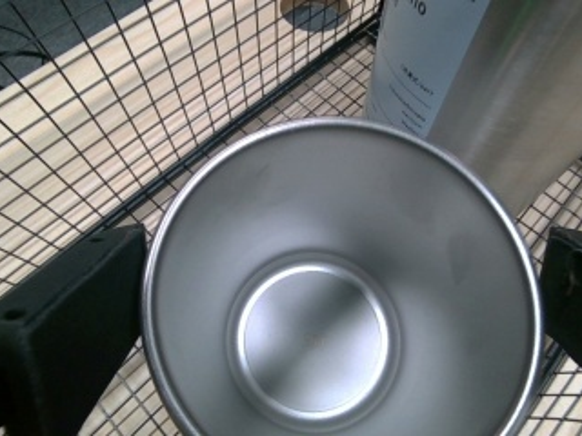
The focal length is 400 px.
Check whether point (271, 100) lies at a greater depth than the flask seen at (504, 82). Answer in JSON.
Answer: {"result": true}
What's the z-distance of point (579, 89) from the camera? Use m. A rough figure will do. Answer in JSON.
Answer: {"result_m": 0.10}
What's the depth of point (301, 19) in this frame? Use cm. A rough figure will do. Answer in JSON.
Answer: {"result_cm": 28}
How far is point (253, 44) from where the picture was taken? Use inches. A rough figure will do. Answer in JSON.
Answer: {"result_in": 11}
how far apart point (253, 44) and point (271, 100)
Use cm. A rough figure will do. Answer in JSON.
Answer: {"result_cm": 5}
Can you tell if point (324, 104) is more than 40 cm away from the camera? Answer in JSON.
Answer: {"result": false}
